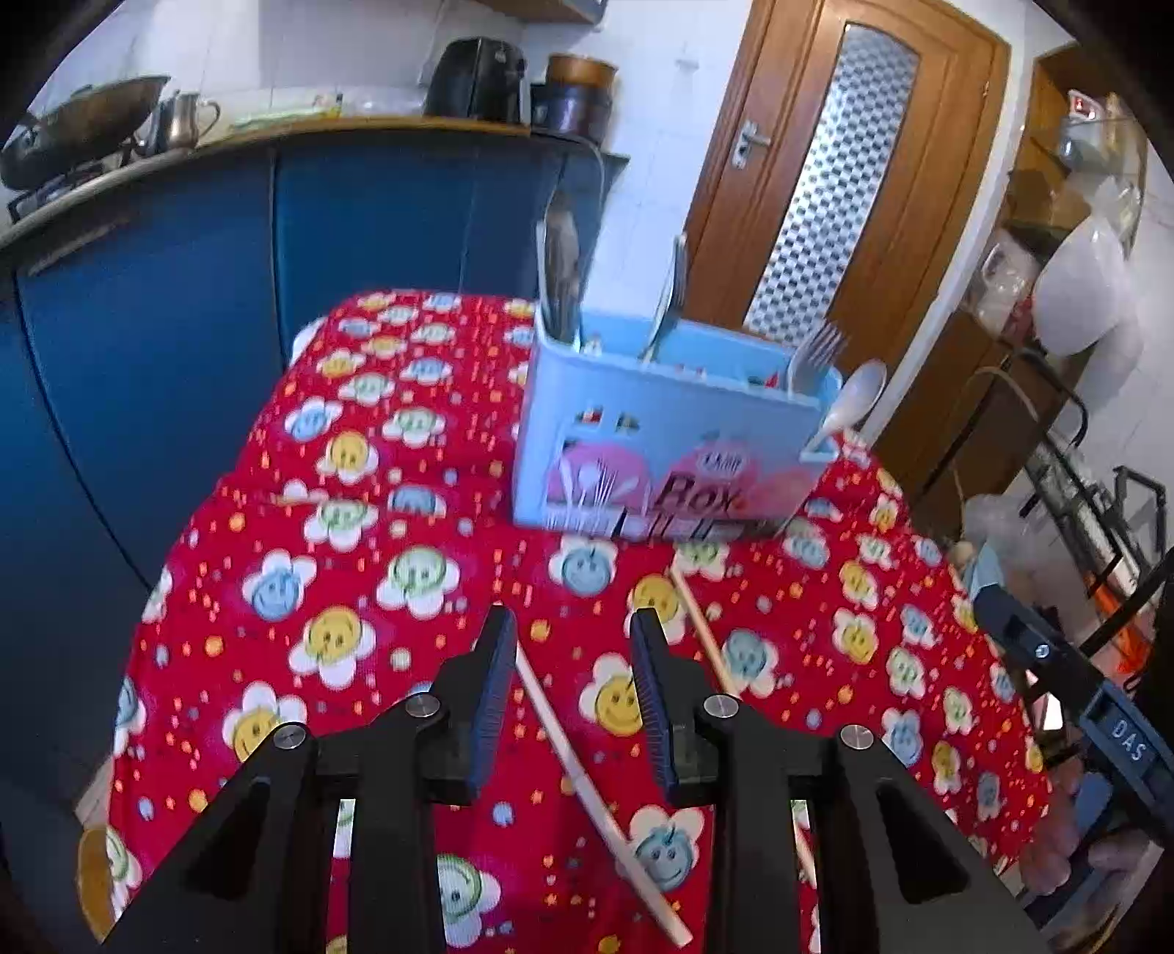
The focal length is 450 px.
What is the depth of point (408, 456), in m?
0.273
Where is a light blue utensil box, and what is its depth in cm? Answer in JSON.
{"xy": [629, 448], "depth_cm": 21.4}
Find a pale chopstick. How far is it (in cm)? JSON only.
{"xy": [560, 743], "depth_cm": 16.6}
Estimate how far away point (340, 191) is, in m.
0.495
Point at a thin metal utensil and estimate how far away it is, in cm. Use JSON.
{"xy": [666, 319], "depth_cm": 22.3}
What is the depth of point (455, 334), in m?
0.393
